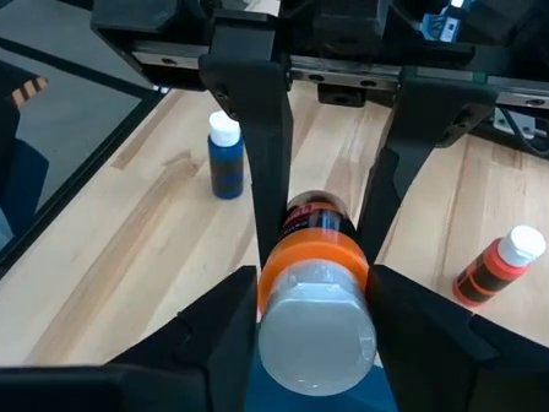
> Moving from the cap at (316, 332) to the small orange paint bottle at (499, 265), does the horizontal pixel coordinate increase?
Yes.
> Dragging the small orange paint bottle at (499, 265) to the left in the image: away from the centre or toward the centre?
Toward the centre.
